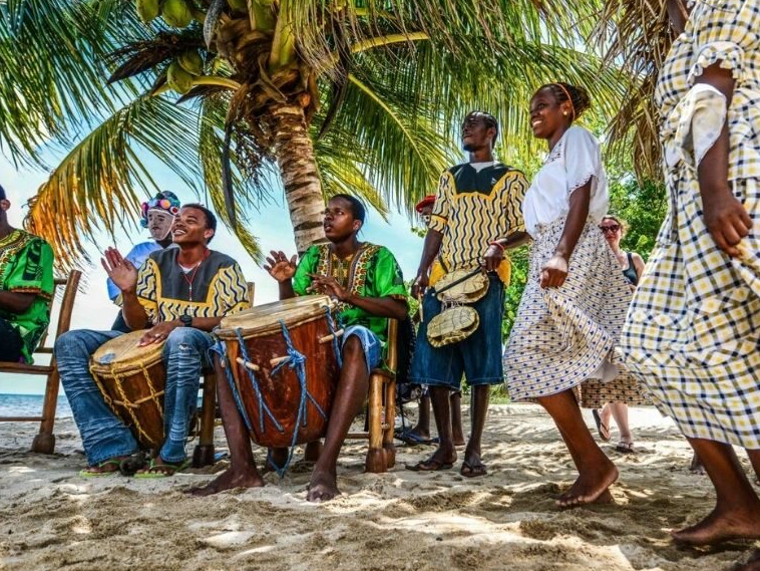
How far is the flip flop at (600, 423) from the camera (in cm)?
492.8
